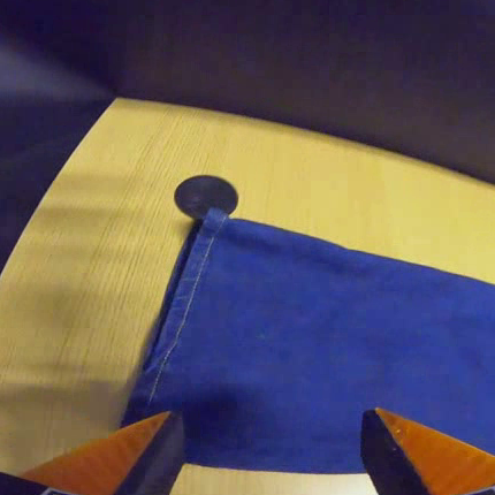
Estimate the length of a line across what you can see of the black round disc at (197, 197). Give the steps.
Real span ≈ 5.3 cm
Edges: (175, 201), (237, 191)
Span in the image = √((237 - 175)² + (201 - 191)²) = 63 px
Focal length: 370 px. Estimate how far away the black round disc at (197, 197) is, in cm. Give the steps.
Distance = focal length · real span / span in the image = 370 · 5.3 / 63 = 31.1 cm
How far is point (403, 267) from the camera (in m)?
0.303
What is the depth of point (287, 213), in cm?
31.1
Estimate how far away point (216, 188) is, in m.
0.309
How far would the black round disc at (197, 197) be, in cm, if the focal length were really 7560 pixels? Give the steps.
Distance = focal length · real span / span in the image = 7560 · 5.3 / 63 = 636.0 cm
